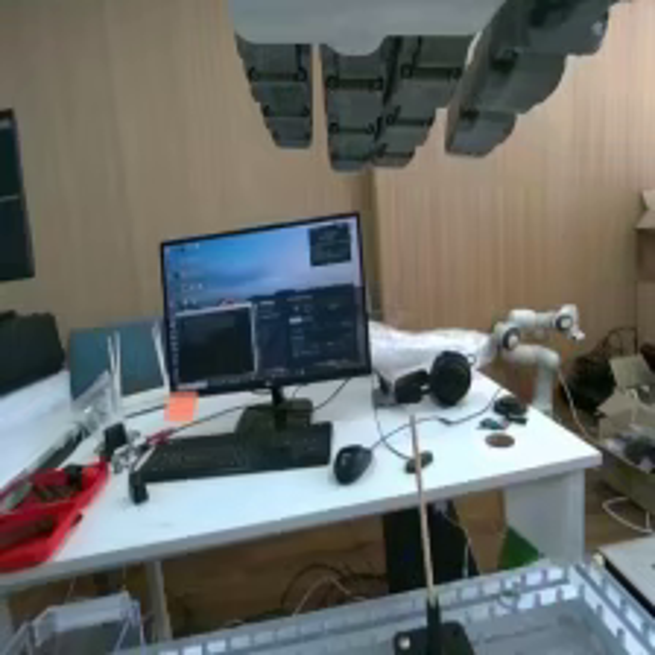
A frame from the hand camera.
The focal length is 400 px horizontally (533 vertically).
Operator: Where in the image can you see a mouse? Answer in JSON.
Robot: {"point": [352, 463]}
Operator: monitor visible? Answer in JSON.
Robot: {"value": true}
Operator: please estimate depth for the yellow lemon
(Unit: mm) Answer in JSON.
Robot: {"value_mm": null}
